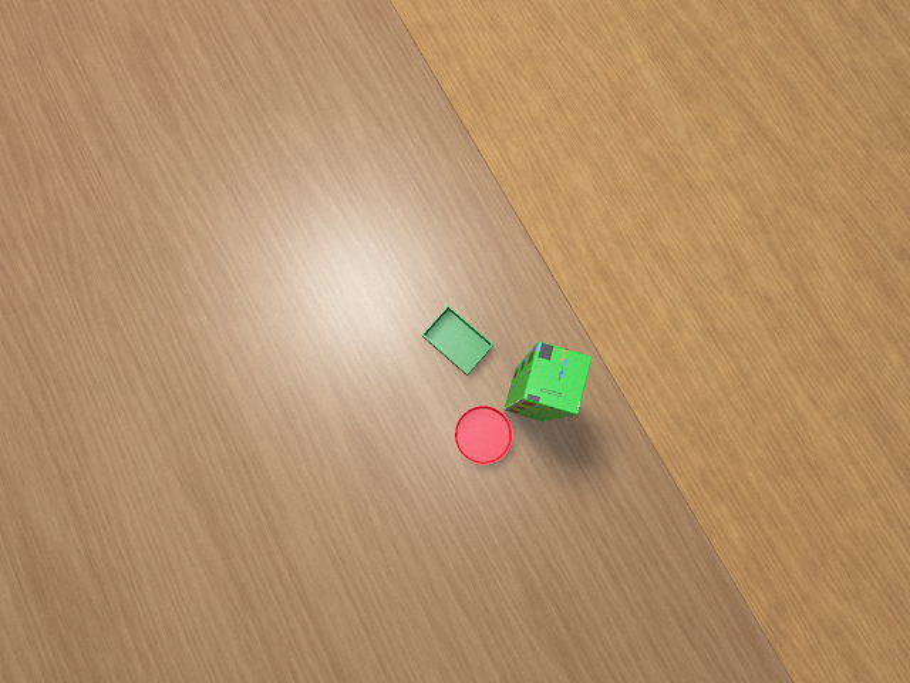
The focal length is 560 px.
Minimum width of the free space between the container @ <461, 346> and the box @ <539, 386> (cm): 3.5 centimeters
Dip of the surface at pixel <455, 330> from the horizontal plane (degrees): 1 degree
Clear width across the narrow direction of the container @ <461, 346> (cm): 4.2 centimeters
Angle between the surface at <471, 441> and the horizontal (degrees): 0 degrees
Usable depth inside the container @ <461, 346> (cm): 1.4 centimeters
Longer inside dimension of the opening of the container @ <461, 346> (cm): 6.5 centimeters
